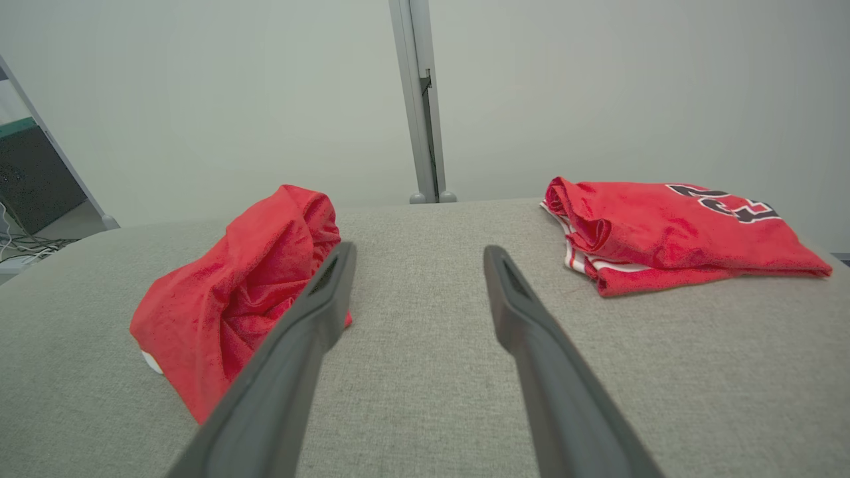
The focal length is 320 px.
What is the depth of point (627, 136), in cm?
61.0
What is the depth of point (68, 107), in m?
0.761
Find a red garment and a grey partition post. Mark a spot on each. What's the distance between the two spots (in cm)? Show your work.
Red garment: at (210, 309), depth ≈ 20.1 cm
Grey partition post: at (423, 133), depth ≈ 67.7 cm
Difference in the image plane ≈ 29.3 cm
Depth difference = 67.7 − 20.1 = 47.6 cm
Straight-line distance = √(difference in the image plane² + depth difference²) = √(29.3² + 47.6²) = 55.9 cm
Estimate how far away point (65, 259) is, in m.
0.474
